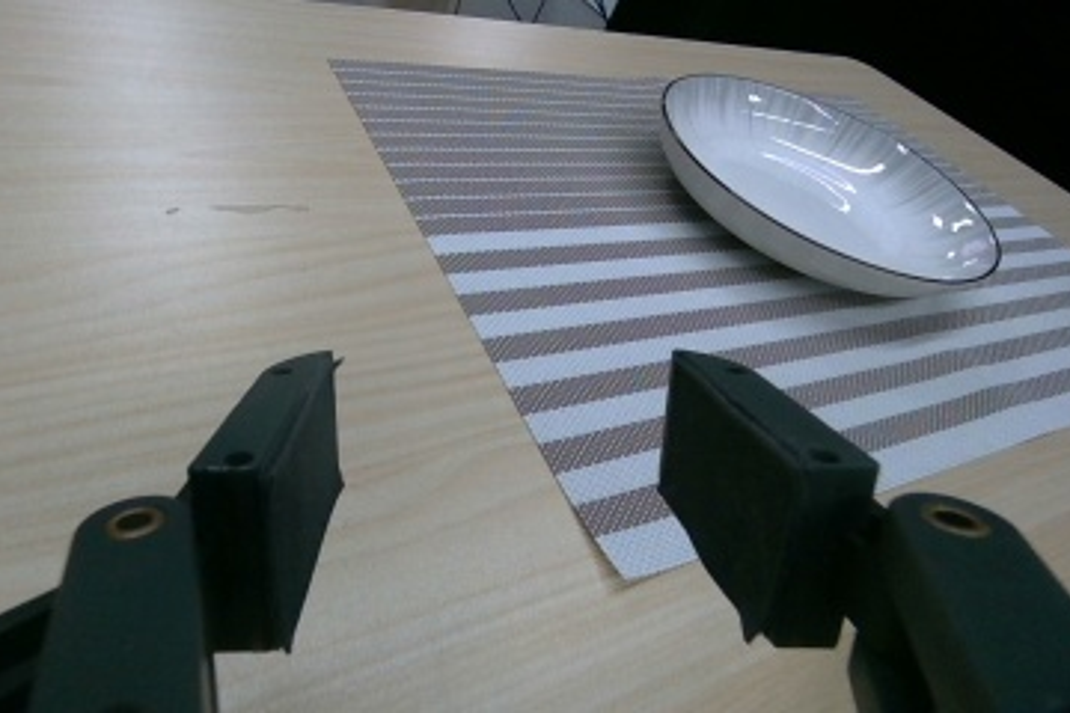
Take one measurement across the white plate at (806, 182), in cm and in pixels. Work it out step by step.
True size ≈ 17.1 cm
Edge pixels: (664, 121), (993, 267)
Size in pixels = √((993 − 664)² + (267 − 121)²) = 360 px
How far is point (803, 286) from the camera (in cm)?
31.0
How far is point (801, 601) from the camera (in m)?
0.074
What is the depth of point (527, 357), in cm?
23.0
